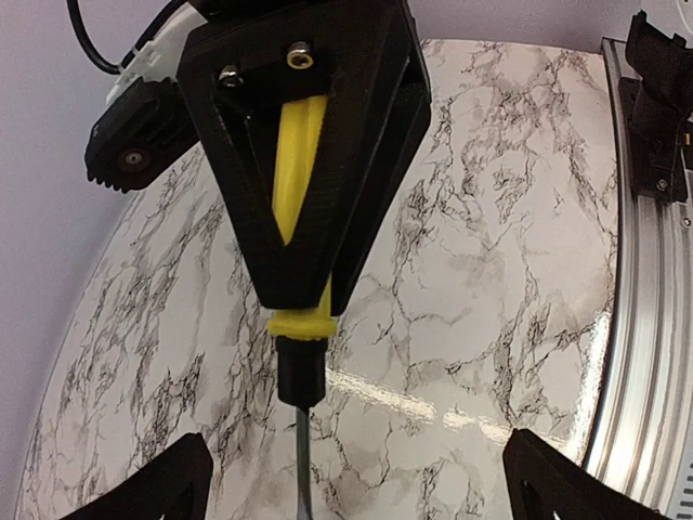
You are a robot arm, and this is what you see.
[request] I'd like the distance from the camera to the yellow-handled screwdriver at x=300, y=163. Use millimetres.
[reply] Around 90 millimetres.
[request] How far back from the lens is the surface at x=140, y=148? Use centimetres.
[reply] Around 13.0 centimetres.
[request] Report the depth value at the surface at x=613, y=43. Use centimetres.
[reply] Around 39.6 centimetres.
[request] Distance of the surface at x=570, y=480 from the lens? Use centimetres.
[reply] Around 6.0 centimetres.
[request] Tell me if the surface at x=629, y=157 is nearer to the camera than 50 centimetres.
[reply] Yes.
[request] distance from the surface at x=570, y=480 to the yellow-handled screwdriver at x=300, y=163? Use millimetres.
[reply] Around 99 millimetres.
